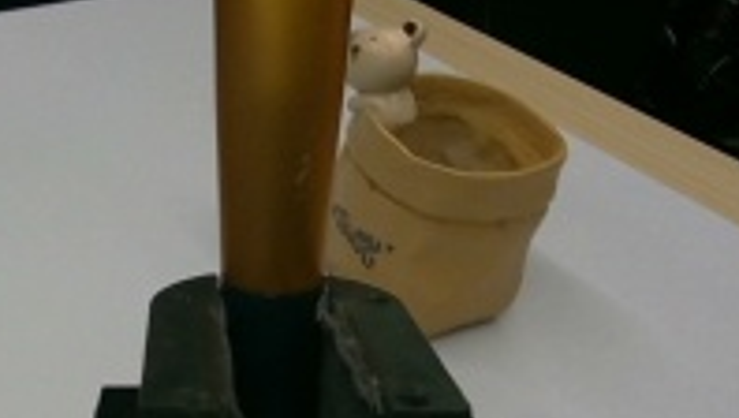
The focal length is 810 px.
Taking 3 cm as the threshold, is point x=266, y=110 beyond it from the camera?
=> yes
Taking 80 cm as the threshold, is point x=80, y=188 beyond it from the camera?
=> no
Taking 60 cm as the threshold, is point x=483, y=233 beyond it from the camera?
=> no
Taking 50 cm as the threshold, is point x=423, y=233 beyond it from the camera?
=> no
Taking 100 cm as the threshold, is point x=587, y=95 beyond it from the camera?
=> no
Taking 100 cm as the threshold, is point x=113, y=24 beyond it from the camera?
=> no
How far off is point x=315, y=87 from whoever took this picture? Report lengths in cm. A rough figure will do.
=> 8
